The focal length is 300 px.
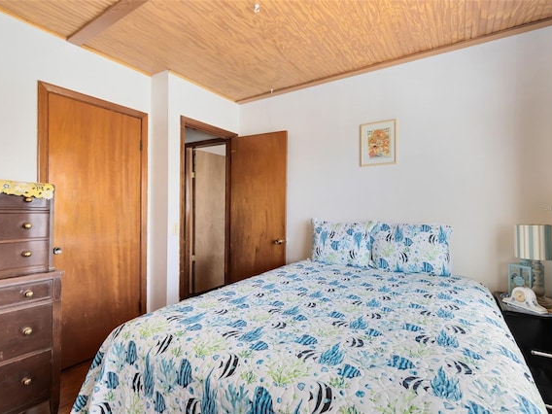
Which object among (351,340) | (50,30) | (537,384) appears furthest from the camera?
(50,30)

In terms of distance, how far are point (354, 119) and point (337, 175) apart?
556 mm

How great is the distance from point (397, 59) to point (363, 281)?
193 cm

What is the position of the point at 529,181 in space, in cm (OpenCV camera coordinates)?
(179, -18, 217)

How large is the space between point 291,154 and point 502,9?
1.96 meters

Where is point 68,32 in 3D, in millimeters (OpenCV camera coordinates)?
(-1526, -1282, 2138)

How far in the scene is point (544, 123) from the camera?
6.97 ft

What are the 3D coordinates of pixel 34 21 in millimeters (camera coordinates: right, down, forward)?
(-1674, -1282, 2008)

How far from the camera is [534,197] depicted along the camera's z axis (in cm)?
214

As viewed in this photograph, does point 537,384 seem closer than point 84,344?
Yes

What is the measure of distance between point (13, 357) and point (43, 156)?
1.31 m

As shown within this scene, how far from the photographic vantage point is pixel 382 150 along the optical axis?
2.71 metres

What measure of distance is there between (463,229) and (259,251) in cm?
191

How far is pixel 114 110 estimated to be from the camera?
2.52 meters

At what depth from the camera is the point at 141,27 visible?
6.82 feet

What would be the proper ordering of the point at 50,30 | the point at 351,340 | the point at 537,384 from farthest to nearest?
1. the point at 50,30
2. the point at 537,384
3. the point at 351,340

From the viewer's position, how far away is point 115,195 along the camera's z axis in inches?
99.8

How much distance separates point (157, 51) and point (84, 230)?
157 cm

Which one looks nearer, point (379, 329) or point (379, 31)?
point (379, 329)

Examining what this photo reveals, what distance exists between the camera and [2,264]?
151 cm

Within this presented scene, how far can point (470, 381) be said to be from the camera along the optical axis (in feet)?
2.89

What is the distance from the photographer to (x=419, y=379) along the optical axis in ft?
2.92
